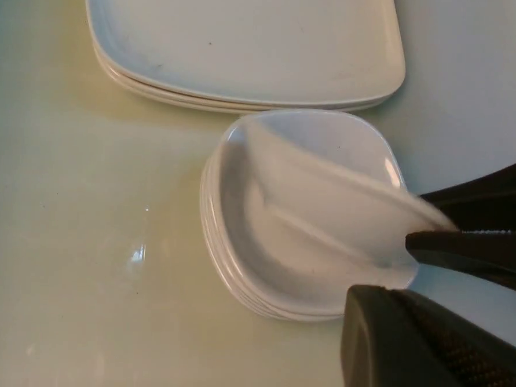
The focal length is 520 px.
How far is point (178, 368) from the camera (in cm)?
32.0
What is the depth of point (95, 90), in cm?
36.9
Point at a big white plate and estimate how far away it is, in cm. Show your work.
Pixel: (266, 37)
Opposite edges: (93, 37), (399, 37)
Apparent span = 399 - 93 = 306 px
True span ≈ 22.9 cm
Distance from the camera = focal length × true span / apparent span = 520 × 22.9 / 306 = 38.9 cm
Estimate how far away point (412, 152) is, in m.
0.391
